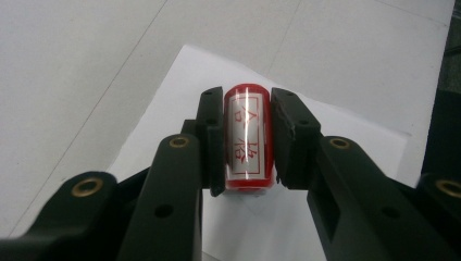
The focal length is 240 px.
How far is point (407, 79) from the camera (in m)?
0.161
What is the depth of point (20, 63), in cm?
15.8
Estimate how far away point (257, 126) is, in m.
0.103
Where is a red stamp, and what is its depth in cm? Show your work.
Position in the image: (248, 137)
Opposite edges: (248, 84), (249, 189)
Size in pixels = √((249 − 248)² + (189 − 84)²) = 105 px
Actual size ≈ 4.7 cm
Depth = focal length × actual size ÷ size in pixels = 240 × 4.7 ÷ 105 = 10.7 cm
